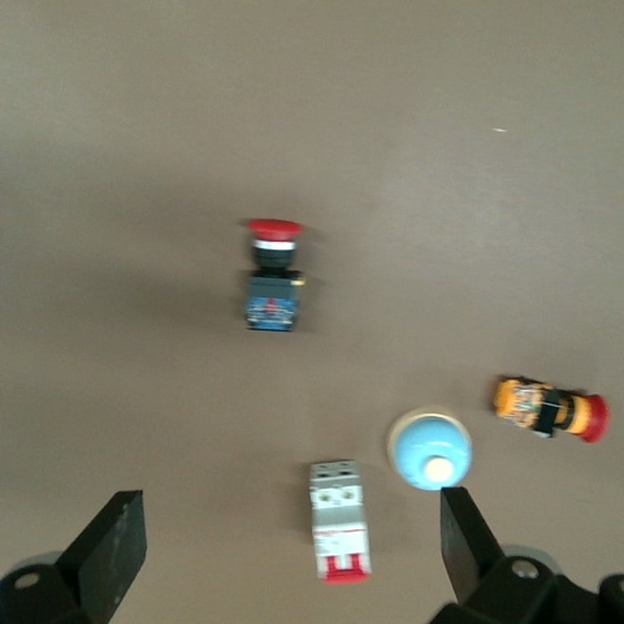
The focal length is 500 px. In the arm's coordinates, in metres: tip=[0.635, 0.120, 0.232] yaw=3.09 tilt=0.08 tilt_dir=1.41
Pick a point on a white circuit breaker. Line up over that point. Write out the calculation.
White circuit breaker: at (341, 532)
Where the gripper would land: (310, 330)
Offset right in the picture: about 0.021 m
Offset up in the picture: about -0.135 m
Picture right, in the arm's axes = (cos(yaw), sin(yaw)) = (cos(3.09), sin(3.09)) = (-0.999, 0.052)
Picture up, in the arm's axes = (-sin(yaw), cos(yaw)) = (-0.052, -0.999)
Move = offset right * picture right + offset up * picture up = 0.021 * (-0.999, 0.052) + (-0.135) * (-0.052, -0.999) = (-0.014, 0.136) m
Target = tip + move = (0.635, 0.120) + (-0.014, 0.136) = (0.621, 0.256) m
Length of the move = sqrt((-0.014)^2 + 0.136^2) = 0.137 m
Already lined up (within 0.02 m)? 0.137 >= 0.02, so no
